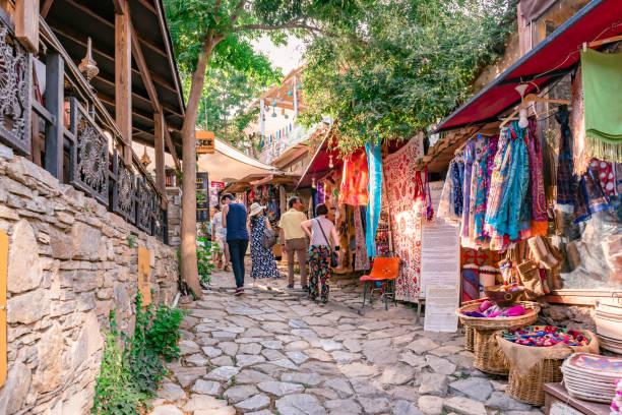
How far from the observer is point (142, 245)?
5.48 meters

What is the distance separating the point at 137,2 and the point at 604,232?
572 cm

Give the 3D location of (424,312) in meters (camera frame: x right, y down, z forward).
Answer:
(1.78, 1.65, 7.63)

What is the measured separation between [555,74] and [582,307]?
2353mm

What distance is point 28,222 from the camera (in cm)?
240

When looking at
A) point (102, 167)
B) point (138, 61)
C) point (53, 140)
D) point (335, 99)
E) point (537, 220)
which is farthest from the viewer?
point (335, 99)

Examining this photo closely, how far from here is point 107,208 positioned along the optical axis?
4.34m

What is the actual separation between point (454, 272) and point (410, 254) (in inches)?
42.4

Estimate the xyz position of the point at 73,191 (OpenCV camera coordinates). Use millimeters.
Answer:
(-1529, -101, 3137)

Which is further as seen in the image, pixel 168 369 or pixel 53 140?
pixel 168 369

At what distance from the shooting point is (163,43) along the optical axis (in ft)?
22.1

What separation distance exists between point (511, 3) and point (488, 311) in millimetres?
4877

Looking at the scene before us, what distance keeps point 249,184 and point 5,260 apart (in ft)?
51.2

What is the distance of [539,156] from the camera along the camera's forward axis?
479 cm

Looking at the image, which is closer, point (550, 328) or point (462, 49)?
point (550, 328)

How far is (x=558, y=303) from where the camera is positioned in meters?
5.32

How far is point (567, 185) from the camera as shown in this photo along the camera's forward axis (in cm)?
458

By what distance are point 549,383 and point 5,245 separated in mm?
3942

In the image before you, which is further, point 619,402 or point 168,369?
point 168,369

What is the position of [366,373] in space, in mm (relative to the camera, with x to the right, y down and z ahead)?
(614, 1841, 5395)

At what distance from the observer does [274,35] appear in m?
10.5

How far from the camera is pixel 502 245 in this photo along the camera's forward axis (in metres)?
4.93

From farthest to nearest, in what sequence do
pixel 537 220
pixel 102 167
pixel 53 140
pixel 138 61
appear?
1. pixel 138 61
2. pixel 537 220
3. pixel 102 167
4. pixel 53 140
